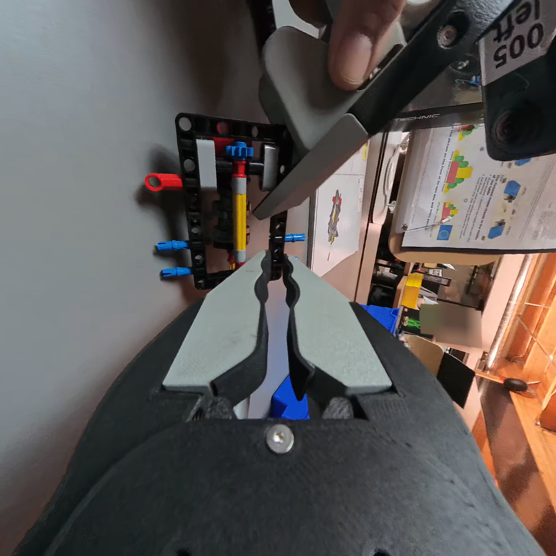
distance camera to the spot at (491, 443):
167.9in
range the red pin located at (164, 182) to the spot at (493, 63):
7.6in
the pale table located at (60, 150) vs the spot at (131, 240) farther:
the spot at (131, 240)
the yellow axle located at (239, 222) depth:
4.8in
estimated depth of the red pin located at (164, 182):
4.2in
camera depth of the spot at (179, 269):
5.1in
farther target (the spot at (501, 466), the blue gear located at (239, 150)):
the spot at (501, 466)
